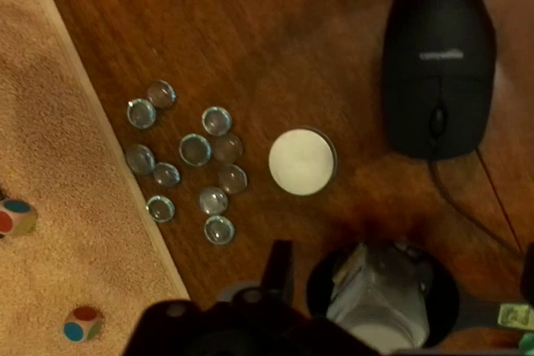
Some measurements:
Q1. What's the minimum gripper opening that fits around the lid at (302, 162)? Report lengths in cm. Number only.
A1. 4.5

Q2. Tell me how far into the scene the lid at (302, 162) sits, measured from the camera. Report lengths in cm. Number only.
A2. 27.9

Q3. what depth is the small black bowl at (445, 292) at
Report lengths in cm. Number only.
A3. 26.8

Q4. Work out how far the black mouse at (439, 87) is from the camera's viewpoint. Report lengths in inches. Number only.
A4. 9.1

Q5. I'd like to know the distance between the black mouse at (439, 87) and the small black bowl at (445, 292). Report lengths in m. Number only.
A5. 0.124

